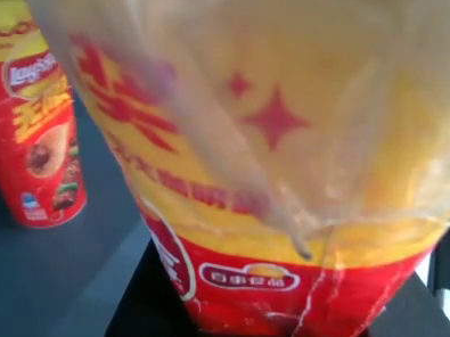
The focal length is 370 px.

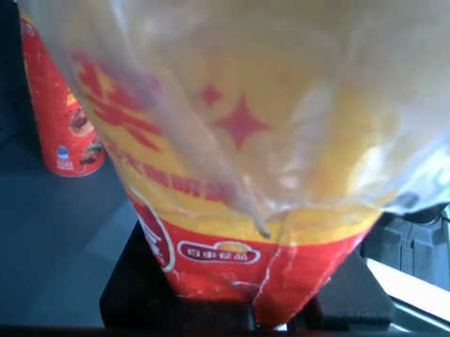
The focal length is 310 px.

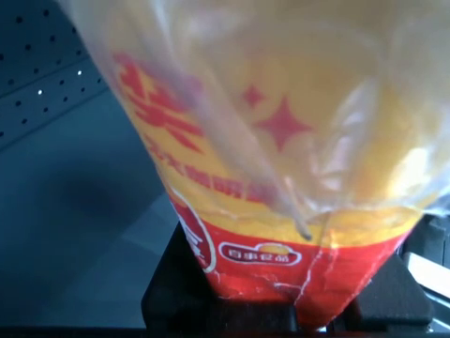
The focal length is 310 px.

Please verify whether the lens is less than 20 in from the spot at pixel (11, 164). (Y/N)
Y
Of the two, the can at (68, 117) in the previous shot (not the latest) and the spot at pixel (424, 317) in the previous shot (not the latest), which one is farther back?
spot at pixel (424, 317) in the previous shot (not the latest)
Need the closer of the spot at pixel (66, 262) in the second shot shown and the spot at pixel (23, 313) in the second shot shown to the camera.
spot at pixel (23, 313) in the second shot shown
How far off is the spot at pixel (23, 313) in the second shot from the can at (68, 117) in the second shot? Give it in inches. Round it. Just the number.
7
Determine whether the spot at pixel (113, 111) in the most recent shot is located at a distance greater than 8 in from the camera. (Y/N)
Y
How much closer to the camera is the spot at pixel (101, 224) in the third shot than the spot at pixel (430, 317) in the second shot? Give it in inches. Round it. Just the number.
5
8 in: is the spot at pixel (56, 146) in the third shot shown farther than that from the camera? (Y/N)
Y
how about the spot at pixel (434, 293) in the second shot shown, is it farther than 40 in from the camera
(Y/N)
N
